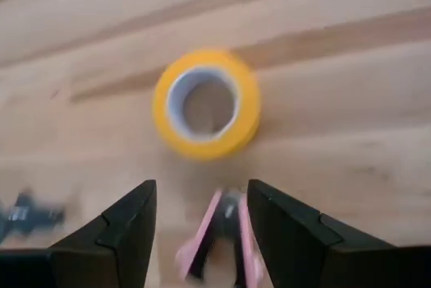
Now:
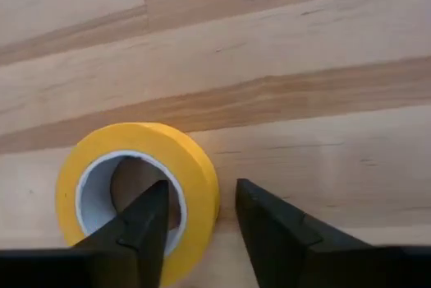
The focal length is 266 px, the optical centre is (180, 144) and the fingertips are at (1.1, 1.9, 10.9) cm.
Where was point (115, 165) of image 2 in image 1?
[190, 88]
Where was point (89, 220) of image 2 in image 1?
[174, 119]
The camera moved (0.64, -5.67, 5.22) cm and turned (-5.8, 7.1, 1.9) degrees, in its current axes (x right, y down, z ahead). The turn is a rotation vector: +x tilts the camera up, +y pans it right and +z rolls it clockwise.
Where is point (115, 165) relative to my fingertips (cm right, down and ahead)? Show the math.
Match in image 1: (190, 88)
Lens distortion: small
Without the rotation = (190, 88) rotated by (5.8, -7.1, -1.9) degrees = (154, 59)
Disparity in y = 59 - 165 = -106 px
Pixels from centre = 59 - 144 = -85 px
Depth = (focal length * move down - pixels from centre * move ahead) / disparity = (266 * (-5.67) - (-85) * 5.22) / (-106) = (-1508.22 - (-443.7)) / (-106) = -1064.52 / (-106) = 10.0 cm
Right of the camera = (x - centre x) * depth / focal length = (115 - 180) * 10.0 / 266 = -2.4 cm
Down from the camera = (y - centre y) * depth / focal length = (165 - 144) * 10.0 / 266 = 0.8 cm
From the fingertips = (right, down, depth) - fingertips = (-2.4, 0.8, 10.0) - (1.1, 1.9, 10.9) = (-3.5, -1.1, -0.9) cm
Would the fingertips close on that exact spot? maybe
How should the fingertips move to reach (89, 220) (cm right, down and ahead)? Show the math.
Match in image 1: (174, 119)
Lens distortion: small
Without the rotation = (174, 119) rotated by (5.8, -7.1, -1.9) degrees = (139, 92)
Disparity in y = 92 - 220 = -128 px
Pixels from centre = 92 - 144 = -52 px
Depth = (focal length * move down - pixels from centre * move ahead) / disparity = (266 * (-5.67) - (-52) * 5.22) / (-128) = (-1508.22 - (-271.44)) / (-128) = -1236.78 / (-128) = 9.7 cm
Right of the camera = (x - centre x) * depth / focal length = (89 - 180) * 9.7 / 266 = -3.3 cm
Down from the camera = (y - centre y) * depth / focal length = (220 - 144) * 9.7 / 266 = 2.8 cm
From the fingertips = (right, down, depth) - fingertips = (-3.3, 2.8, 9.7) - (1.1, 1.9, 10.9) = (-4.4, 0.9, -1.2) cm
Would the fingertips close on that exact spot? maybe
